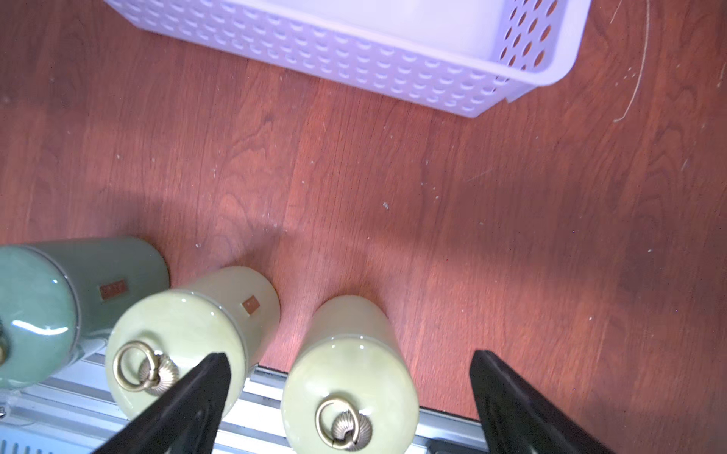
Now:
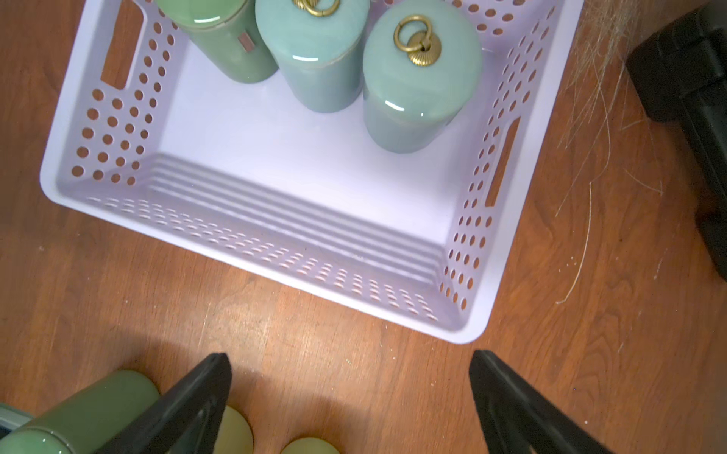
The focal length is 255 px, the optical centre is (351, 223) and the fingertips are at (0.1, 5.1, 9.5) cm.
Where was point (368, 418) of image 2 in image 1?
[412, 267]
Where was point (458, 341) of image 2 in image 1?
[542, 82]
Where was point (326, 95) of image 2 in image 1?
out of view
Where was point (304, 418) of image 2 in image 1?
[338, 274]
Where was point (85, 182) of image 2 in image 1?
out of view
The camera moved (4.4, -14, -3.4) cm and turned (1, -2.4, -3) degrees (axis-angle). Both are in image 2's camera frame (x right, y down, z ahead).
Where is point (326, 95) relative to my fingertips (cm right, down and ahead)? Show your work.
In image 1: out of view, so can't triangulate
Estimated depth ~ 22.0 cm
Right of the camera ~ -2.1 cm
Down from the camera ~ -10.3 cm
From the fingertips = (right, down, depth) - fingertips = (-2.1, -10.3, 22.0) - (0.1, 5.1, 9.5) = (-2.2, -15.4, 12.5) cm
Between the fingers? no
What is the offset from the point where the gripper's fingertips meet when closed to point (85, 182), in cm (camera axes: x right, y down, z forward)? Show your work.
In image 1: out of view, so can't triangulate
Estimated depth ~ 20.6 cm
Right of the camera ~ -21.6 cm
Down from the camera ~ -3.1 cm
From the fingertips = (right, down, depth) - fingertips = (-21.6, -3.1, 20.6) - (0.1, 5.1, 9.5) = (-21.7, -8.2, 11.1) cm
Between the fingers? no
